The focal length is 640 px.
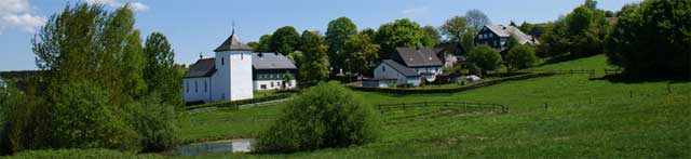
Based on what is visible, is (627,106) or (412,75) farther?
(412,75)

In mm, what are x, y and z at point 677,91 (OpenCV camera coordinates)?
(20886, 747, 40469)

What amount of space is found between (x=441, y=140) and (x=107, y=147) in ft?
48.5

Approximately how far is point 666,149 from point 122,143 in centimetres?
2233

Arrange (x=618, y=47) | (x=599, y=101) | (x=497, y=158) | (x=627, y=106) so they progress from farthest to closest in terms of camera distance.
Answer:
1. (x=618, y=47)
2. (x=599, y=101)
3. (x=627, y=106)
4. (x=497, y=158)

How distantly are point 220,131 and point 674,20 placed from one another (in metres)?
38.5

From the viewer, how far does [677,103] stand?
3083cm

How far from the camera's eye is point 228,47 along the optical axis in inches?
2970

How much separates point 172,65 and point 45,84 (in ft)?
51.2

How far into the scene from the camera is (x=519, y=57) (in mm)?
78688

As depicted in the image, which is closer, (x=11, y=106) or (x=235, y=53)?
(x=11, y=106)

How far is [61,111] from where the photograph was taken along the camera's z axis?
88.8ft

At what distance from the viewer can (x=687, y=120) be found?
24.2 meters

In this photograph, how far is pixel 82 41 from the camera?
91.1 feet

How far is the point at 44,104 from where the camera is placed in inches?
1072

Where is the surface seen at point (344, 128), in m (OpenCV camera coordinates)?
(-0.02, 2.18, 28.92)

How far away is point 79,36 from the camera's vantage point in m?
27.8

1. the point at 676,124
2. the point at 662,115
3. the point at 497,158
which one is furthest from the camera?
the point at 662,115

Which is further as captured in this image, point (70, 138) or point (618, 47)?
point (618, 47)

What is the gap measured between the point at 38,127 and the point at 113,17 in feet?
19.0

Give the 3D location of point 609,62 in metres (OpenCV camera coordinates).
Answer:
(25.12, -1.64, 61.22)

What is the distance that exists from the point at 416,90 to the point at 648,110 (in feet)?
112

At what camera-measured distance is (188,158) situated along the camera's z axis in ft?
92.1
